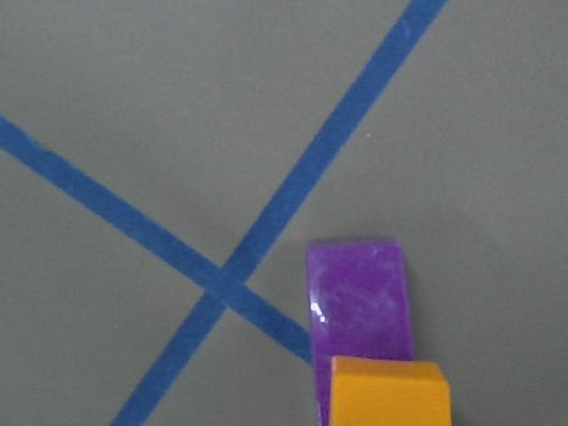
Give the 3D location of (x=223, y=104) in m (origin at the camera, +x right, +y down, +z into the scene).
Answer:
(-0.021, -0.038, 0.217)

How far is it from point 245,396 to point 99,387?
54 mm

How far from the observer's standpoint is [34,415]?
232 mm

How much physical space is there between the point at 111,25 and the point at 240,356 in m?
0.125

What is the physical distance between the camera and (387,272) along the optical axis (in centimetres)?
19.5

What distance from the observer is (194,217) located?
22.1cm

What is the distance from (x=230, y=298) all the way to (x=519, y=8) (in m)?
0.139

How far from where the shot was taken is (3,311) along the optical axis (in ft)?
0.755

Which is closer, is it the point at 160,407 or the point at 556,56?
the point at 556,56

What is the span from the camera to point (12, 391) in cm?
23.2

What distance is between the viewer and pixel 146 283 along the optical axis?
0.225 metres

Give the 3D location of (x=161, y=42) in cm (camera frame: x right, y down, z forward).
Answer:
(-4.2, -5.9, 21.8)

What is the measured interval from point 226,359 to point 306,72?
0.345ft

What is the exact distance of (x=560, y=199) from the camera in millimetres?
210

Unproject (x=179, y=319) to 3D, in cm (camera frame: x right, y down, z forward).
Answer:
(-3.8, 3.8, 22.5)

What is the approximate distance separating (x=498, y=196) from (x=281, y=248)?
76 millimetres

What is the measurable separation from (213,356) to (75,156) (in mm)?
87

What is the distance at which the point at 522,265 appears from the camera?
21.3 centimetres

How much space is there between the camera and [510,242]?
21.3 cm
